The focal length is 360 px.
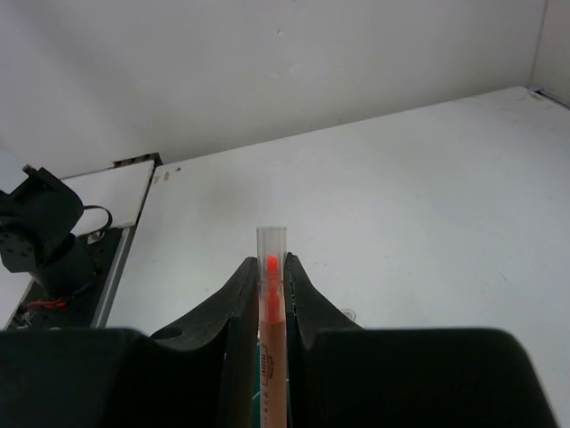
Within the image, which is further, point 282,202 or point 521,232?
point 282,202

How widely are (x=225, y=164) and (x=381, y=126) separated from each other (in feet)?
0.92

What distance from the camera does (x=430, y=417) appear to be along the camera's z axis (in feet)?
0.09

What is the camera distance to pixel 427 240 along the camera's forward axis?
15.94 inches

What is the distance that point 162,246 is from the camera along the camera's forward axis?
48.5cm

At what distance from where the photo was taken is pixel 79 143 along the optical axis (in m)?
0.67

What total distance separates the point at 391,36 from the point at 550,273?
18.07 inches

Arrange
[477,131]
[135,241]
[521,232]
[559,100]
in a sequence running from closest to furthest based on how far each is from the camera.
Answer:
[521,232], [135,241], [477,131], [559,100]

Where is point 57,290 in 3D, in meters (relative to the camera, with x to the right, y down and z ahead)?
(-0.269, 0.090, 0.417)

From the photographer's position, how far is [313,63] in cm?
62.6

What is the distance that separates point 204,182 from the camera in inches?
23.25

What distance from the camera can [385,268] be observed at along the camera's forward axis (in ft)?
1.27

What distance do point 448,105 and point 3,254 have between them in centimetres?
69.8

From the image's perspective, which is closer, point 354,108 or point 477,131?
point 477,131

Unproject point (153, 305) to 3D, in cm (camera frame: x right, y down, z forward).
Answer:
(-15.0, 10.5, 40.6)

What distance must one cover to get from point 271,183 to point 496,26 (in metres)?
0.49

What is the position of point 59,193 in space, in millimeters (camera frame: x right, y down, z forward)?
(-247, -22, 388)

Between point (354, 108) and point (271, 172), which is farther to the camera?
point (354, 108)

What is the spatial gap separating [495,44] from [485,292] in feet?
1.70

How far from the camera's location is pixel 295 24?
0.59 metres

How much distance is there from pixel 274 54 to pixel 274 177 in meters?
0.22

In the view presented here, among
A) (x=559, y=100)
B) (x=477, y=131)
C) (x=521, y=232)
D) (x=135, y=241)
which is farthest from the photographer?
(x=559, y=100)

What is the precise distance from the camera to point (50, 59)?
579 mm
